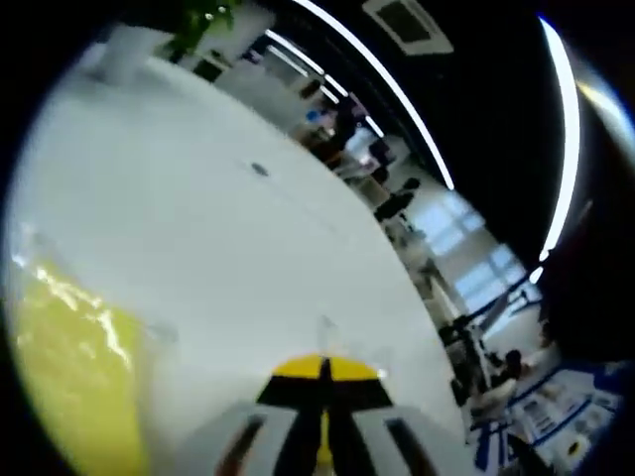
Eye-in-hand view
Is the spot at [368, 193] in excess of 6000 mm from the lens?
No.
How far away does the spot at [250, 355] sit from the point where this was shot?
132 mm.
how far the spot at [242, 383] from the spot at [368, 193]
2779 mm.
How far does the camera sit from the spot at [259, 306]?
167 mm.
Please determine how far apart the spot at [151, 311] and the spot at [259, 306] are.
92 mm.
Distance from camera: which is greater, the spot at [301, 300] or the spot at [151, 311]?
The spot at [301, 300].
